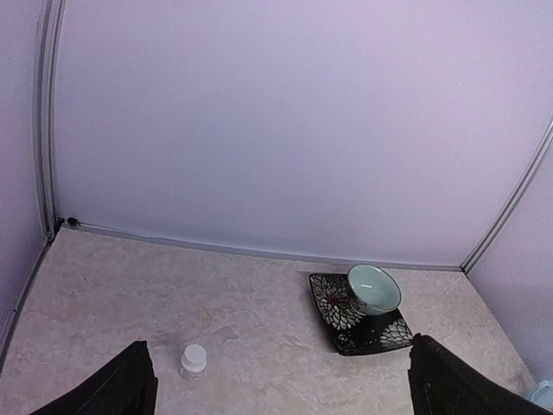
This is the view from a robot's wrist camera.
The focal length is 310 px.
(1) What's the z-distance of the point at (46, 76) from the camera? Answer in a sentence.
Solution: The camera is separated from the point at (46, 76) by 14.0 inches.
(2) Need the farther of the point at (65, 329) and the point at (534, 174) from the camera. Answer in a sentence.
Solution: Of the point at (65, 329) and the point at (534, 174), the one farther from the camera is the point at (534, 174).
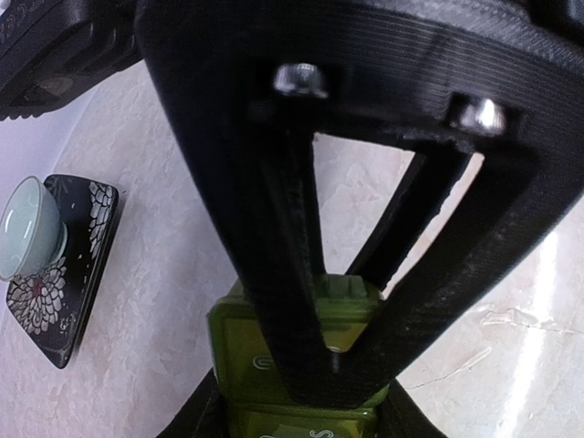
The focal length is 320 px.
(3) What's the z-distance of the point at (552, 301) from the camera? Answer in a sentence.
Solution: The camera is separated from the point at (552, 301) by 5.9 inches.
(4) Need the farther of the point at (514, 422) and the point at (258, 149) from the camera. Answer in a sentence.
Solution: Of the point at (514, 422) and the point at (258, 149), the one farther from the camera is the point at (514, 422).
